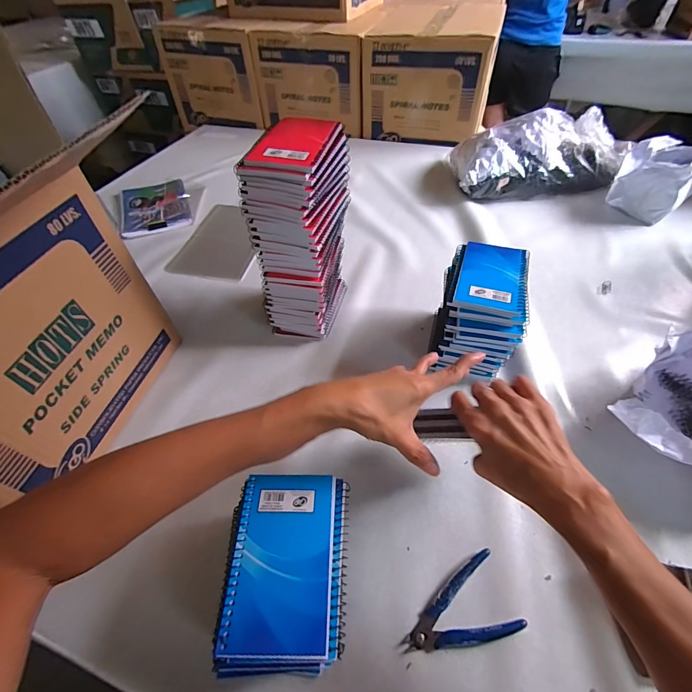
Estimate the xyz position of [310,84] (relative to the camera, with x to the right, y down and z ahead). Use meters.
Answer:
(-0.107, -0.799, 1.064)

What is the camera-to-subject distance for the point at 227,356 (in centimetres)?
57.7

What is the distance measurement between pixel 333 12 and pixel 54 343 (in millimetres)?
1256

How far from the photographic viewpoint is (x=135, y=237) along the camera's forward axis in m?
0.779

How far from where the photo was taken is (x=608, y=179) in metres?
0.833

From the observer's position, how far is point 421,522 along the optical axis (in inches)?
16.15

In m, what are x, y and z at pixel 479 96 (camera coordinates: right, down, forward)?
(0.365, -0.679, 0.948)

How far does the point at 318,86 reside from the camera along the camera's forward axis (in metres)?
1.064

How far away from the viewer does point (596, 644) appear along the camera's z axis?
33.3 centimetres

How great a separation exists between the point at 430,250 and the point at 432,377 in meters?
0.487

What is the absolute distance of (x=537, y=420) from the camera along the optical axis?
290 millimetres

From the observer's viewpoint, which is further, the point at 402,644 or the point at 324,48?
the point at 324,48

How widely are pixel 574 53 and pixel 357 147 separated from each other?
1.782 meters

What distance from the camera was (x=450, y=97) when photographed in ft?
3.177

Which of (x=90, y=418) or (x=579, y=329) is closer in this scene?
(x=90, y=418)

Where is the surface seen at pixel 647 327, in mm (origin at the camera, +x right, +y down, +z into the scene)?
(503, -31, 581)

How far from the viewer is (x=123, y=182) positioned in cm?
99.4

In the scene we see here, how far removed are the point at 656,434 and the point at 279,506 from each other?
1.420 feet

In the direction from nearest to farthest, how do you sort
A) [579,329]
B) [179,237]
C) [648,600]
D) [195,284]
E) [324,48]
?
[648,600] → [579,329] → [195,284] → [179,237] → [324,48]

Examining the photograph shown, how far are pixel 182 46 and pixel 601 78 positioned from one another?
218.3 centimetres

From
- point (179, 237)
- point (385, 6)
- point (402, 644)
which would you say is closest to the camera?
point (402, 644)

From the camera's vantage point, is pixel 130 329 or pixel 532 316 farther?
pixel 532 316

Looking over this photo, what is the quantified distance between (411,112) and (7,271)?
1081 millimetres
